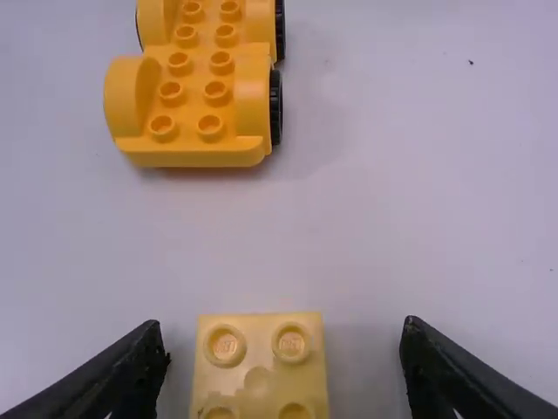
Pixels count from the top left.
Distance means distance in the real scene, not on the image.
the point at (419,85) → the point at (414,168) length	45 mm
the point at (341,301) / the point at (503,24) distance	158 mm
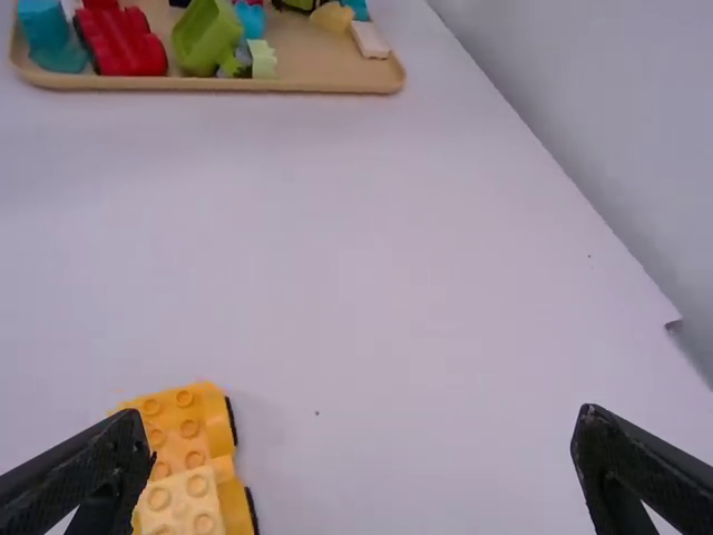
the point at (294,418) → the point at (550,254) length	270 mm
the point at (621,455) / the point at (648,30) distance	472 mm
